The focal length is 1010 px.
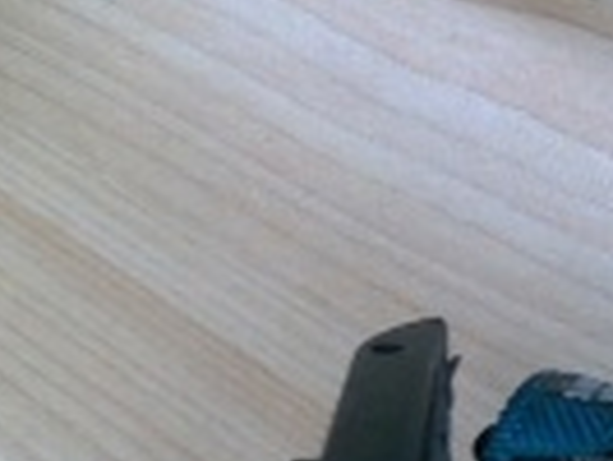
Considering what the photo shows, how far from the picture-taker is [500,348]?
0.149 meters

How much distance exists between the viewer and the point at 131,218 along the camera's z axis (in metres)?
0.167

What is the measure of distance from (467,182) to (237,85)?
42 mm

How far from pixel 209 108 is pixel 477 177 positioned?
4.5 cm

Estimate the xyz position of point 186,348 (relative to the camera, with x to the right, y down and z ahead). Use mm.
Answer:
(-17, 18, 158)

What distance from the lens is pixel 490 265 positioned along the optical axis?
0.154 meters

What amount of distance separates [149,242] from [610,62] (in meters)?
0.080

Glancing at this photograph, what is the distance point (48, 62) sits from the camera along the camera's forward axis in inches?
7.11

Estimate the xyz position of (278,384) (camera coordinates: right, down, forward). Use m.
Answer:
(-0.004, 0.023, 0.153)

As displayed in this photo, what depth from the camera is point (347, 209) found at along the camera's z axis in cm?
16.2

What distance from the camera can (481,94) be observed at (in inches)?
6.51

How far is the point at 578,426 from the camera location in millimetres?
82

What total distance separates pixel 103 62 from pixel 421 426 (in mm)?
116

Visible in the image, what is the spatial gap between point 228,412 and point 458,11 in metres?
0.077

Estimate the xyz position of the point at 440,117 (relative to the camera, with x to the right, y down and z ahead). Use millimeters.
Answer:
(22, -18, 165)

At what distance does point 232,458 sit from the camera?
0.150 meters

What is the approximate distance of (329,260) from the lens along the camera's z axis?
0.159 m
